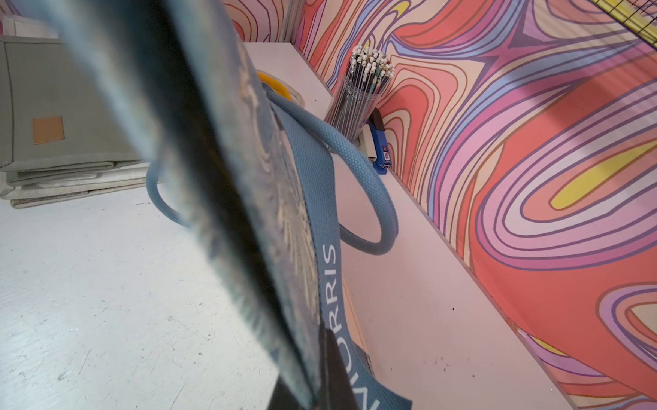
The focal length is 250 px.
what's the real distance the folded grey mat near x=53, y=106 to the blue stapler near x=378, y=144
No need to be exact. 56 cm
Can you see whether the blue stapler near x=378, y=144 or the pen cup near x=361, y=95 is farther from the camera? the blue stapler
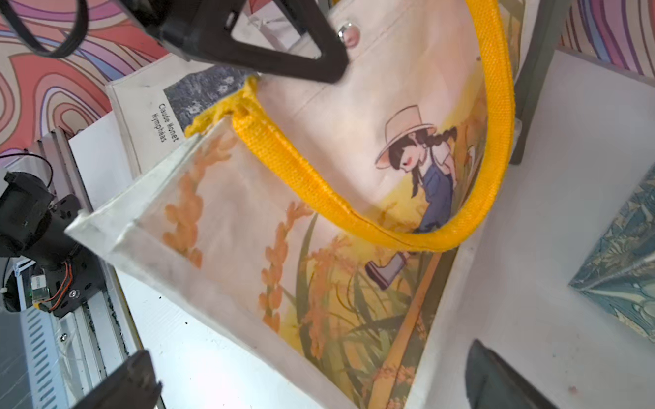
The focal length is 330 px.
what's the real distance point x=399, y=82 to point x=223, y=139
No need to be exact. 11 cm
Can you see whether point x=219, y=217 or the hat near x=408, y=123 is farther from the camera? the hat near x=408, y=123
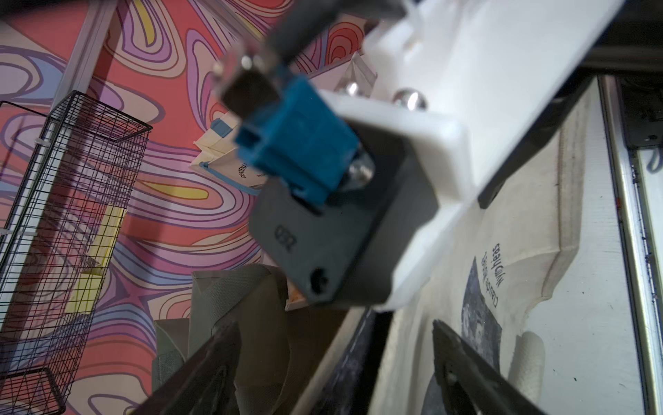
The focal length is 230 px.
what's the real distance point x=246, y=212 to point x=142, y=14
No need to be exact. 48 cm
Can you see whether point x=246, y=212 or point x=152, y=41 is farther from the camera? point x=246, y=212
